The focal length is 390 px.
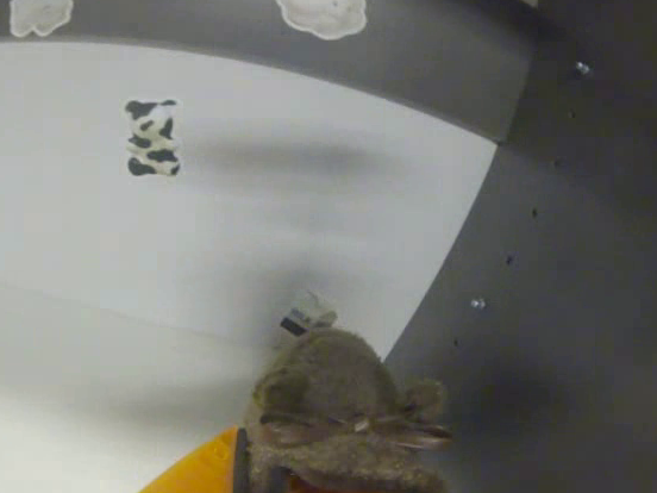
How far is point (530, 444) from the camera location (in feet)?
0.43

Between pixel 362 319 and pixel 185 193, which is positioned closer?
pixel 185 193

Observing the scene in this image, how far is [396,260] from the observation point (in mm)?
250

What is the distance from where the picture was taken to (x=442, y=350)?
0.22 metres

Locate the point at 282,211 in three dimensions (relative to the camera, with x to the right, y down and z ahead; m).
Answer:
(-0.027, -0.024, 0.224)

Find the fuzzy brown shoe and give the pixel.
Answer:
[348,410]

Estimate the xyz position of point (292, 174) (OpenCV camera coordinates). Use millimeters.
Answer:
(-20, -47, 214)

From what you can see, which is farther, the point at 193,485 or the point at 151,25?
the point at 151,25

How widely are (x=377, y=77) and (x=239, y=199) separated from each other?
0.11 meters

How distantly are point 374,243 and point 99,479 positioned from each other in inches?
8.71

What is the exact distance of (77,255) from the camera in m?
0.21

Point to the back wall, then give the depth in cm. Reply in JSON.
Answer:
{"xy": [252, 213], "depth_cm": 22.2}

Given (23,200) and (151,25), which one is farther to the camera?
(23,200)

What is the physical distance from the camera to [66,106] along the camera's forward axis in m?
0.17

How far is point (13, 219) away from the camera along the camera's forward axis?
0.634 feet

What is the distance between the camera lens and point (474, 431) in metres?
0.17

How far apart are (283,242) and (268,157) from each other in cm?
6.0

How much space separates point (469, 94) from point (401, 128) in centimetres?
5.1

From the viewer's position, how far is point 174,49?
169mm
